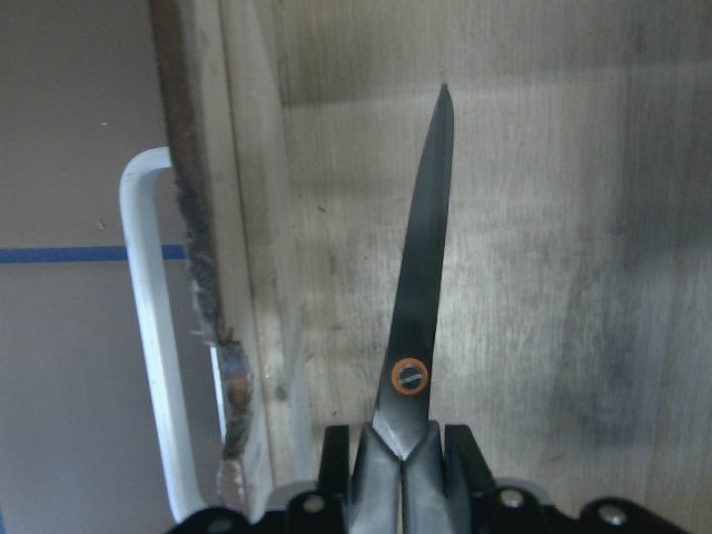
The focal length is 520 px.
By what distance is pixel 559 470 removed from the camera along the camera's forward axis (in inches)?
9.32

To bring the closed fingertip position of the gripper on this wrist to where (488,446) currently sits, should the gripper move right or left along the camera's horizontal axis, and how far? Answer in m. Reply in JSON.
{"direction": "right", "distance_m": 0.048}

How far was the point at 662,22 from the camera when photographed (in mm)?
192

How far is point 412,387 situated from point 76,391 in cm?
31.2

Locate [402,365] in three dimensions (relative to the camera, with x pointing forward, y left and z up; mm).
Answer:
(147, -13, -27)

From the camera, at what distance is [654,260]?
212mm

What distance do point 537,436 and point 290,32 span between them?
20.3cm

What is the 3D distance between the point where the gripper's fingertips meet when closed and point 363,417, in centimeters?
8.1

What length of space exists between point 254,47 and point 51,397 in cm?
31.1

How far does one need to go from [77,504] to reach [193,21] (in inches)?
15.00

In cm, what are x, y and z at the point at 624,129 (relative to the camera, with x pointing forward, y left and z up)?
(20.1, -10.4, 5.5)

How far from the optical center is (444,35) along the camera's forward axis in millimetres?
199

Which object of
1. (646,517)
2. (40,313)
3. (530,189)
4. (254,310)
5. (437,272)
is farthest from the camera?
(40,313)

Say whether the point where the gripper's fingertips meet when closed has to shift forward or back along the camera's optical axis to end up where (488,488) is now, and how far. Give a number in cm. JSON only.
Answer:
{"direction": "back", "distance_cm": 4.2}

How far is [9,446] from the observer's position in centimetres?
37.5

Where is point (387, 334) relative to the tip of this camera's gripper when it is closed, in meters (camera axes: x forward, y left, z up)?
(0.068, -0.001, 0.029)

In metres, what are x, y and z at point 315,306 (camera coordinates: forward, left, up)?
(0.228, 0.019, -0.016)

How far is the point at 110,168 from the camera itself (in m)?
0.332

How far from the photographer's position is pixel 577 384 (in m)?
0.228

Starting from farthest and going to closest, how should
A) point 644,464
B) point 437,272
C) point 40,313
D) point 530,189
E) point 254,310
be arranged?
point 40,313 > point 644,464 > point 530,189 > point 254,310 > point 437,272

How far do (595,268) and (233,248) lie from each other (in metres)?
0.147

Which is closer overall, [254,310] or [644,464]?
[254,310]

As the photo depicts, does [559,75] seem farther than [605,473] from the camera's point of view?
No

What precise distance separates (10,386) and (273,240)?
29.3 cm

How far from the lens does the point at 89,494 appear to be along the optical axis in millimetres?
384

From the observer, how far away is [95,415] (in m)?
0.370

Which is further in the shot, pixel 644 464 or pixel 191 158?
pixel 644 464
